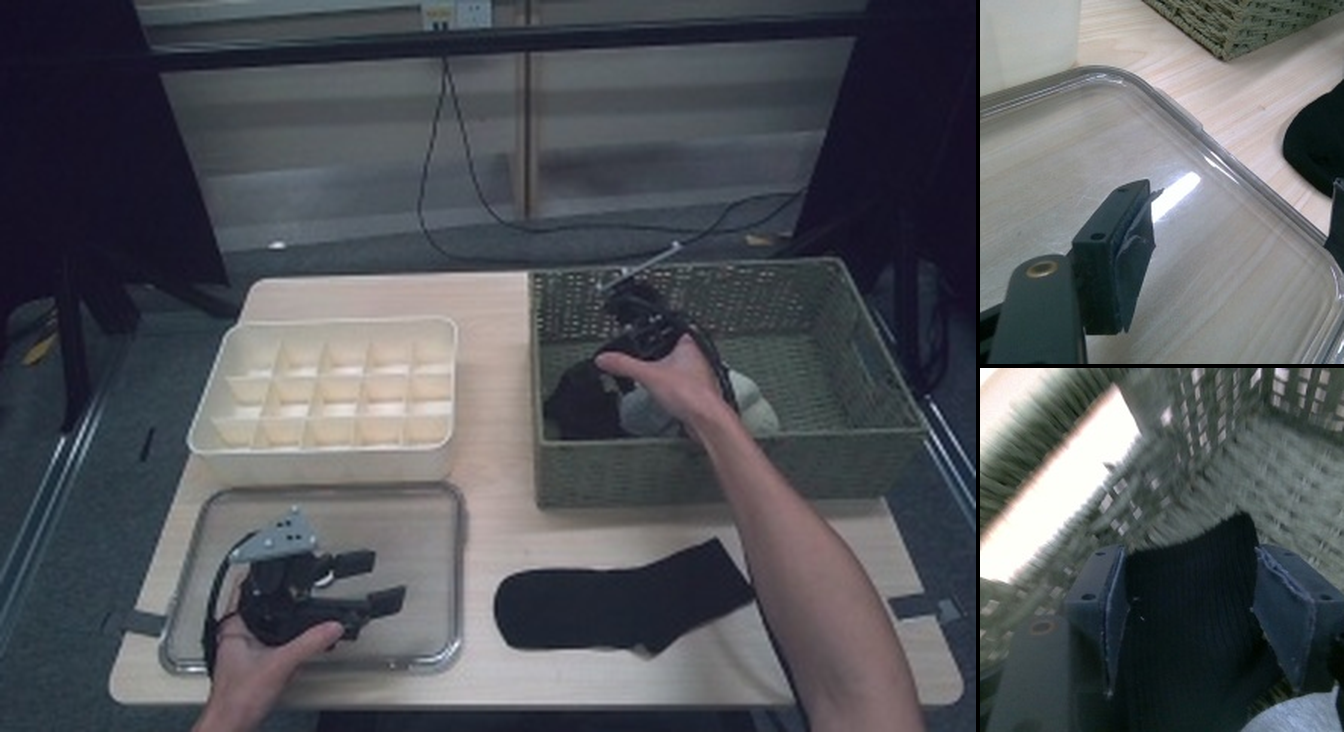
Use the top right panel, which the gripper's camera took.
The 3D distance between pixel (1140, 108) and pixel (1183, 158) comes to 0.04 metres.
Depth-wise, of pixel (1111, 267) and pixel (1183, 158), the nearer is pixel (1111, 267).
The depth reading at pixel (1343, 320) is 0.14 metres.
